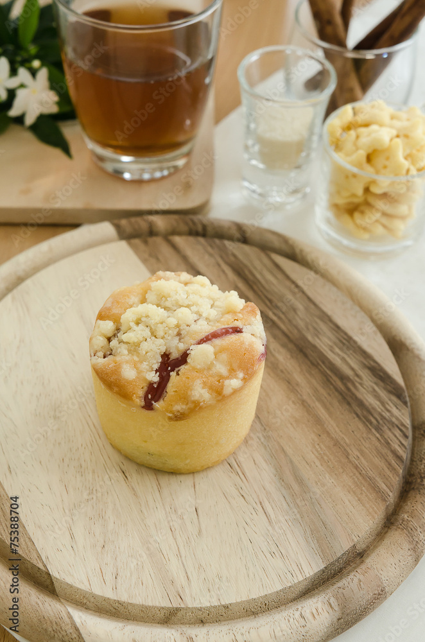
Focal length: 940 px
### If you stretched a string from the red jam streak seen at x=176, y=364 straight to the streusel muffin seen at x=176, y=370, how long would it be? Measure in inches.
Estimated: 0.1 in.

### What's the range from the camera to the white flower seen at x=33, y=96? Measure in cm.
Its depth is about 46.1 cm.

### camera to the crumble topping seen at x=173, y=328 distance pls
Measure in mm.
That's 334 mm.

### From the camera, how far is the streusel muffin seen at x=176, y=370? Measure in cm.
I'd say 32.6 cm.

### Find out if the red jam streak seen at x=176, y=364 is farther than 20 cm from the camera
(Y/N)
Y

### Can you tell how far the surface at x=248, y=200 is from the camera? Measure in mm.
466 mm.

